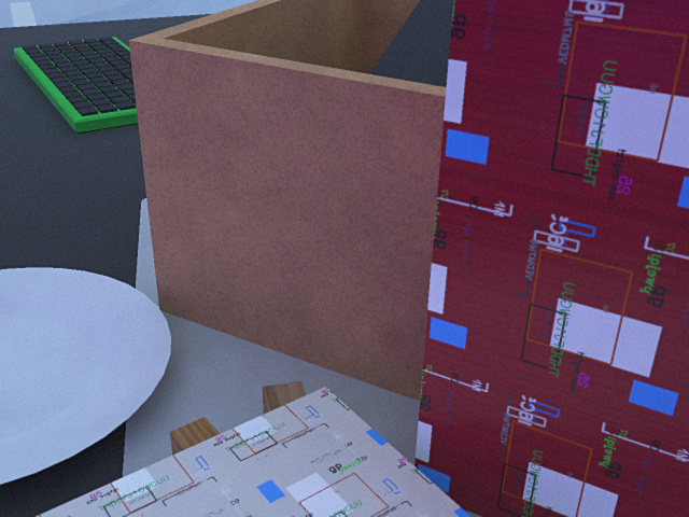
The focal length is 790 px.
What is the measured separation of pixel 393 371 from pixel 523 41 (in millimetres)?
218

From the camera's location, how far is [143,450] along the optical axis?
0.39 metres

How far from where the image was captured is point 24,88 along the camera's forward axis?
0.89 m

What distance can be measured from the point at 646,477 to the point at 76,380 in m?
0.29

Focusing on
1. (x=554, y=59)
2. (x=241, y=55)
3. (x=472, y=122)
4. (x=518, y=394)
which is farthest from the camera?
(x=241, y=55)

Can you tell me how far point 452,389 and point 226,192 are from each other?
17.2 cm

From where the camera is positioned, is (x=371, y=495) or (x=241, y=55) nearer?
(x=371, y=495)

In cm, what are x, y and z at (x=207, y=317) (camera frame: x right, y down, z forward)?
(-8.4, 3.6, 48.3)

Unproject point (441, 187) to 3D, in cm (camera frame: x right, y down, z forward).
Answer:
(3.6, -2.6, 29.7)

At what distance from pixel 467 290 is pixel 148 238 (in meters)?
0.34

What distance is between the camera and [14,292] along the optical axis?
1.632ft

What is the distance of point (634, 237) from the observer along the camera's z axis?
0.879 feet

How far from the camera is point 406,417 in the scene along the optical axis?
418 mm

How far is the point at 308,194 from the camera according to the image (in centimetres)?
40.5

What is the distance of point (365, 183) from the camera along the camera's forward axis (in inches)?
15.18

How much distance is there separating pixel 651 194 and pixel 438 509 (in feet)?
0.49

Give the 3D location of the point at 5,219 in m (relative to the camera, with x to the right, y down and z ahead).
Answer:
(-0.261, -0.030, 0.612)

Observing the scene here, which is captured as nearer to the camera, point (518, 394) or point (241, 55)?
point (518, 394)

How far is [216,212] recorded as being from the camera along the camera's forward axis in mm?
442

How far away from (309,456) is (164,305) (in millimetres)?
190

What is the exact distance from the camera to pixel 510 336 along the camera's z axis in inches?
12.19

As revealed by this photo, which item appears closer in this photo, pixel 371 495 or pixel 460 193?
pixel 460 193

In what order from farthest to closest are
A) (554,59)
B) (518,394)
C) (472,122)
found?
(518,394) > (472,122) > (554,59)
